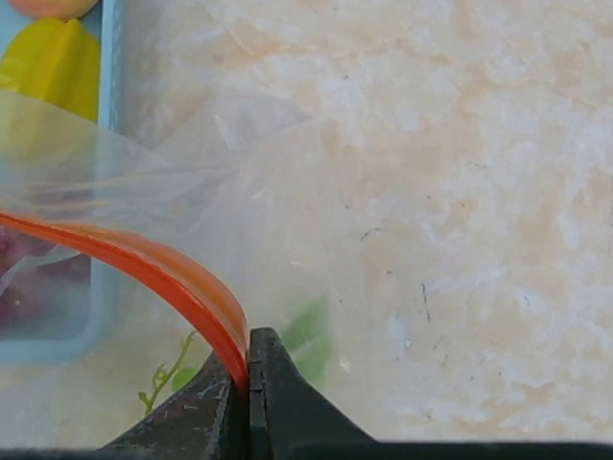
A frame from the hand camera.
### Estimate the real-world distance between the spot at pixel <187, 377> and the spot at pixel <535, 439>.
[A] 21.6 cm
[B] 35.7 cm
[C] 97.5 cm
[D] 59.0 cm
[A]

### Find the depth of the spot at pixel <187, 377>.
[A] 21.7 cm
[B] 13.5 cm
[C] 56.7 cm
[D] 35.1 cm
[D]

### Ranking the spot at pixel <195, 207> and the spot at pixel <580, 8> by distance from the camera, which comes out farther?
[A] the spot at pixel <580, 8>
[B] the spot at pixel <195, 207>
[A]

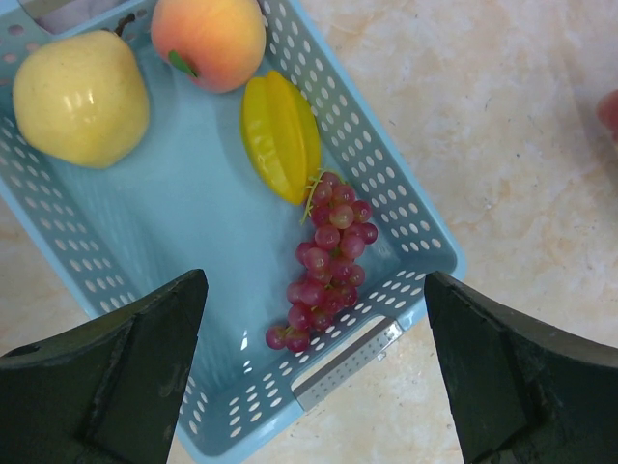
### Estimate the real-world distance between the spot at pixel <72, 101> and the spot at pixel <564, 73>.
[A] 44.2 cm
[B] 23.0 cm
[C] 85.1 cm
[D] 11.9 cm
[A]

### Find the depth of the spot at pixel <385, 303>.
[A] 7.9 cm
[B] 14.6 cm
[C] 27.1 cm
[C]

### Ranking the spot at pixel <198, 302> and the spot at pixel <564, 73> by distance from the camera, which comes out farther?
[A] the spot at pixel <198, 302>
[B] the spot at pixel <564, 73>
[B]

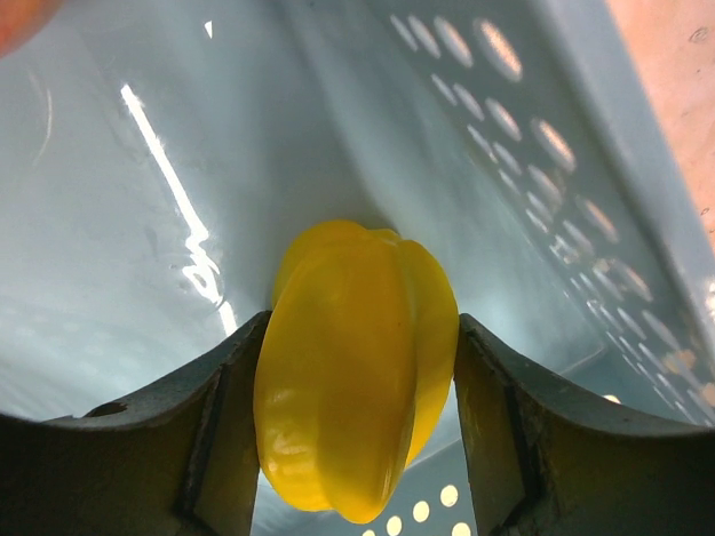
### Estimate the real-world distance between the spot at pixel <245, 197> and the spot at pixel <484, 217>.
[A] 7.3 cm
[B] 14.8 cm
[C] 61.0 cm
[D] 30.0 cm
[A]

### Find the depth of the spot at pixel <245, 197>.
[A] 13.0 cm
[B] 7.4 cm
[A]

### Ranking the spot at pixel <542, 359> and the spot at pixel <285, 122> by distance from the camera, which comes out farther?
[A] the spot at pixel <285, 122>
[B] the spot at pixel <542, 359>
[B]

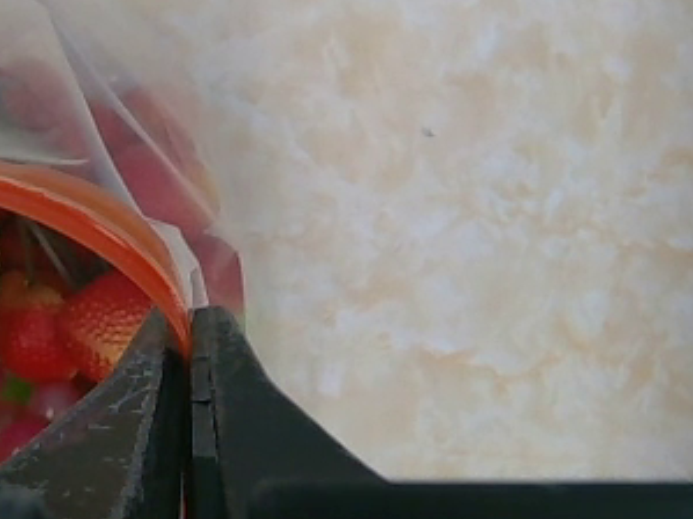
### Estimate the real-world distance between the spot at pixel <497, 170> and the spot at pixel <457, 260>.
[A] 4.8 cm
[B] 2.5 cm
[A]

### Find the depth of the spot at pixel <457, 260>.
[A] 43.0 cm
[B] 82.6 cm
[C] 158.5 cm
[A]

